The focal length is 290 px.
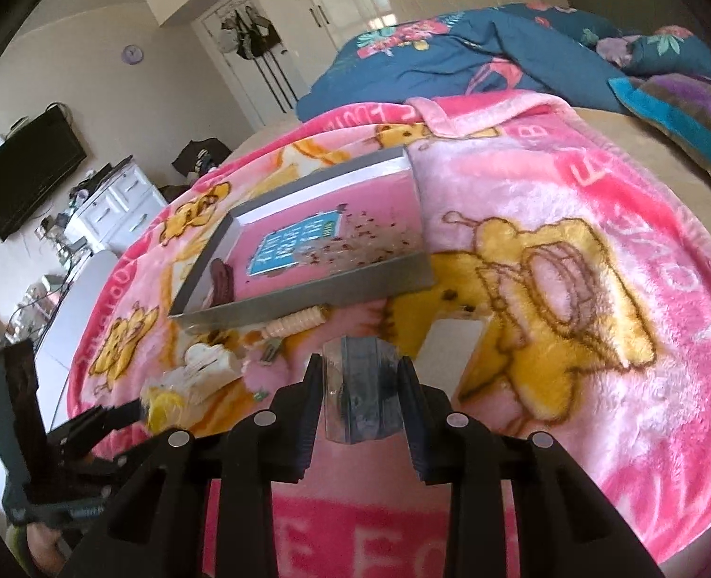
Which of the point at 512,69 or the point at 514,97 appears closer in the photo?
the point at 514,97

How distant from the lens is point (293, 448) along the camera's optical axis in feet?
0.214

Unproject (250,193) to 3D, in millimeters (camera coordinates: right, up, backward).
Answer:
(-224, 203, -563)

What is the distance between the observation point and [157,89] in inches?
63.72

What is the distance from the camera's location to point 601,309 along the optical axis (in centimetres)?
13.8

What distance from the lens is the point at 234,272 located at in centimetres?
36.8

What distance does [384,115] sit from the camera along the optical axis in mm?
474

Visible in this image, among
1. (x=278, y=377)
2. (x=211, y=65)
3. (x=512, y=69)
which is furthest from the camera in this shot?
(x=211, y=65)

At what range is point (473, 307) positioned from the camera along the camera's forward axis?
0.651 ft

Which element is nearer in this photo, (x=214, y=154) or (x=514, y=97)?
(x=514, y=97)

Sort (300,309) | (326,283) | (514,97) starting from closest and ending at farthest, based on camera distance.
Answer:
(326,283), (300,309), (514,97)

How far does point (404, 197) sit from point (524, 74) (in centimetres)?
43.5

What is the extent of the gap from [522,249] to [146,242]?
2.565 feet

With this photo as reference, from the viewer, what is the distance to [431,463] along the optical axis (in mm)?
60

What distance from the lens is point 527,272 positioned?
192 mm

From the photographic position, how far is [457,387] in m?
0.147

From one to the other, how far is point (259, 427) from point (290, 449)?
11 millimetres

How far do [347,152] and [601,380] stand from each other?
0.490 metres

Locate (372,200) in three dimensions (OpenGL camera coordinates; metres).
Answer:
(0.021, 0.110, -0.349)

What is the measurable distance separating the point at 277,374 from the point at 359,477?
0.095 m

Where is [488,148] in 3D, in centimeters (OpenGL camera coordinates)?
(16.8, 17.9, -31.0)

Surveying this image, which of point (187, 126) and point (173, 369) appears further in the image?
point (187, 126)

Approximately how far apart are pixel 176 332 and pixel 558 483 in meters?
0.413
